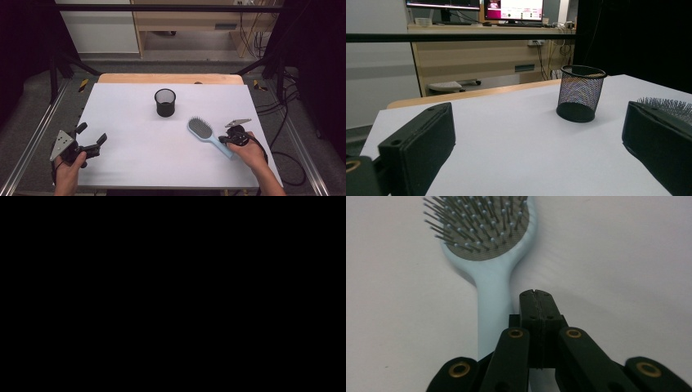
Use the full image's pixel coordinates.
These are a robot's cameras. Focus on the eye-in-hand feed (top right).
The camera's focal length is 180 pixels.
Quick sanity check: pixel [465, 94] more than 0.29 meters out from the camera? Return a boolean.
true
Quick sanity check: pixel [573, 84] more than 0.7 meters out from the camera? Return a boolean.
false
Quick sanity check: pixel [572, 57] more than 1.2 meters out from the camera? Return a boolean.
true
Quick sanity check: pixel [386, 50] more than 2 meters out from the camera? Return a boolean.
false
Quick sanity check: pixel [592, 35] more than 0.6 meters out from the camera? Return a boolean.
true
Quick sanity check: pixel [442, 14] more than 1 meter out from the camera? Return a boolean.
true
